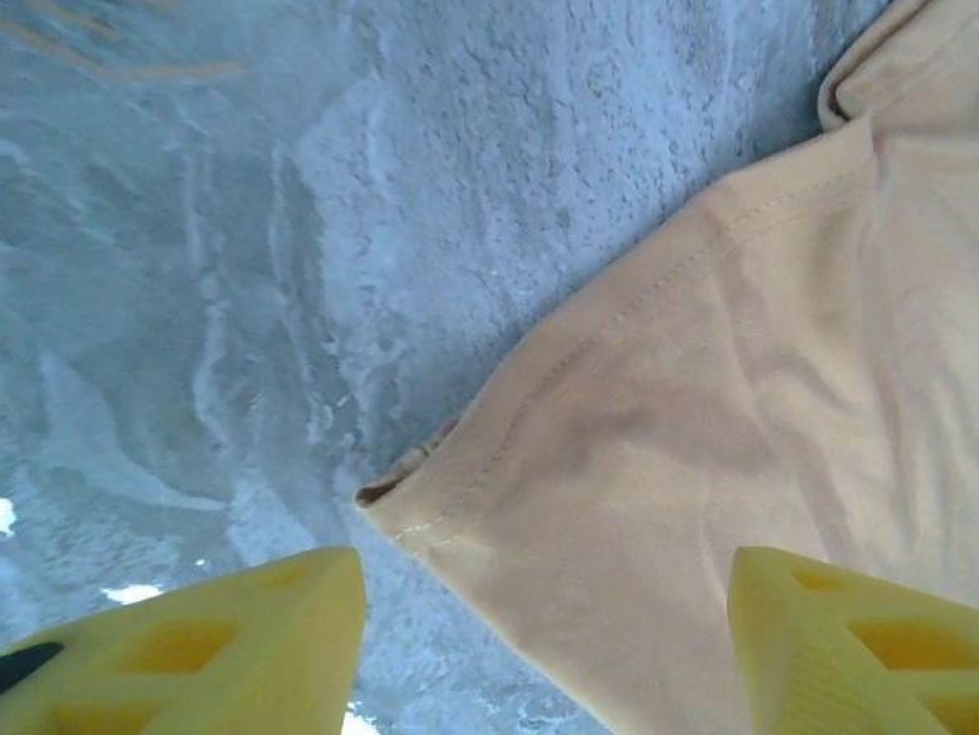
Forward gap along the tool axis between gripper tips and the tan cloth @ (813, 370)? 0.087 m from the fingertips.
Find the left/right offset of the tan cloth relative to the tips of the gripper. Around 0.073 m right.
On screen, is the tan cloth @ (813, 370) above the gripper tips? Yes.
